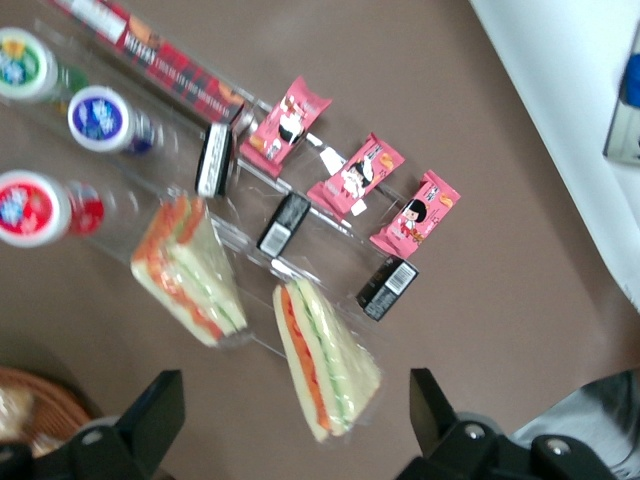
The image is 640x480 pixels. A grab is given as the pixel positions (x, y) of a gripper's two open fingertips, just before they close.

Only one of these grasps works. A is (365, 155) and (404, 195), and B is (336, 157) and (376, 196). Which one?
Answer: B

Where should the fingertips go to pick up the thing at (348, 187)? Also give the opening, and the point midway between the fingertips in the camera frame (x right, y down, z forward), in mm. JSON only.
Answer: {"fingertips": [[337, 159], [371, 197]], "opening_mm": 67, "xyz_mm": [40, -83, 516]}

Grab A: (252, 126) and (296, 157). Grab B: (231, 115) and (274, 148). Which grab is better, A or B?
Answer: A

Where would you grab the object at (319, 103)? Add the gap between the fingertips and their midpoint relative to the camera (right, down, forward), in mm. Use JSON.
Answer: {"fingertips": [[264, 112], [307, 145]], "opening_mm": 70, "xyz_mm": [-50, -145, 500]}

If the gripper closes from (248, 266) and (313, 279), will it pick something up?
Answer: No

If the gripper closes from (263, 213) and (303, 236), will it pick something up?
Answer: Yes

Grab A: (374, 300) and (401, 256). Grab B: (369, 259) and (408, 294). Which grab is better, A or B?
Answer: B

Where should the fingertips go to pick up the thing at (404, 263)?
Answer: [[363, 258], [403, 309]]

